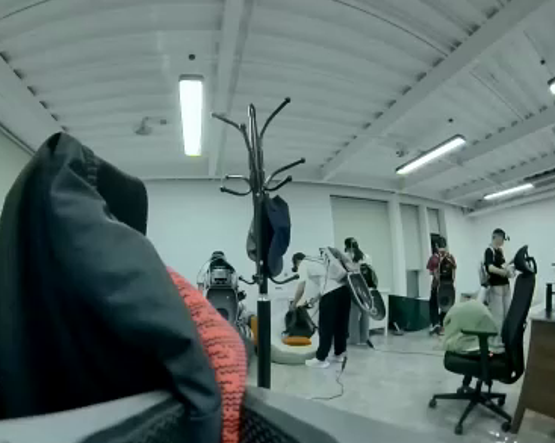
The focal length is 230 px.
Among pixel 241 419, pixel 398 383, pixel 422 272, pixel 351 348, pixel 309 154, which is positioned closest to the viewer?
pixel 241 419

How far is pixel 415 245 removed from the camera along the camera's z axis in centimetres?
480.8

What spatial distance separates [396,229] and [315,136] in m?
2.675

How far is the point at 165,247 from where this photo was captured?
318.7 centimetres

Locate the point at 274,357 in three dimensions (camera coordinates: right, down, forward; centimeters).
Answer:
(2.8, 162.3, 246.6)

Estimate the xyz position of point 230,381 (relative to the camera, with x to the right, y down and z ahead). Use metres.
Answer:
(-0.017, 0.068, 0.080)

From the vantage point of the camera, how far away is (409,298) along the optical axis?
3853mm

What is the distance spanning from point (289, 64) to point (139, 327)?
8.187ft

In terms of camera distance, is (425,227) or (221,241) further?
(425,227)

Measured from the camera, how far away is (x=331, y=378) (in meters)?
2.027

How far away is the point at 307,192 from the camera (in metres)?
4.229

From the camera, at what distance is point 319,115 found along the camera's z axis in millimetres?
2843

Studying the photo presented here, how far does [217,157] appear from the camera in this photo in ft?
10.451

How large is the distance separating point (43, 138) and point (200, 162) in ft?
7.366

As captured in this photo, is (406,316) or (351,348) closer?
(351,348)

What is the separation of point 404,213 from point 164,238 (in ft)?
15.747

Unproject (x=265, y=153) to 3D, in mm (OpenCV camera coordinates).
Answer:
(-164, -1053, 3593)

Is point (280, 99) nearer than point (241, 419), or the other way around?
point (241, 419)

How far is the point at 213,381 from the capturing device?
0.076 m

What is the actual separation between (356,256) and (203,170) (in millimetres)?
2638

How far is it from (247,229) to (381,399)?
2878 mm

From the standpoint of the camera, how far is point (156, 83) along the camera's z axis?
6.355 feet

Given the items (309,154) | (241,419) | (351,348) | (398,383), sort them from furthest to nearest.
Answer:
(309,154) → (351,348) → (398,383) → (241,419)
